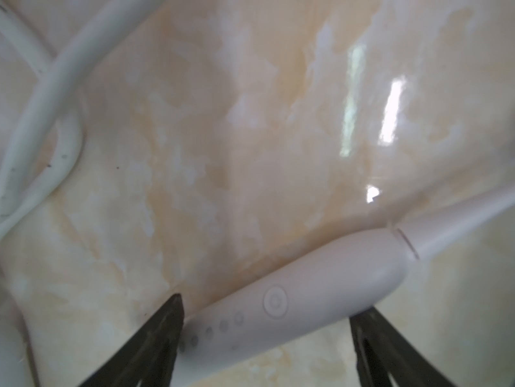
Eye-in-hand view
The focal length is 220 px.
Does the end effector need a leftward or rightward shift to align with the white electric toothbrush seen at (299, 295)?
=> right
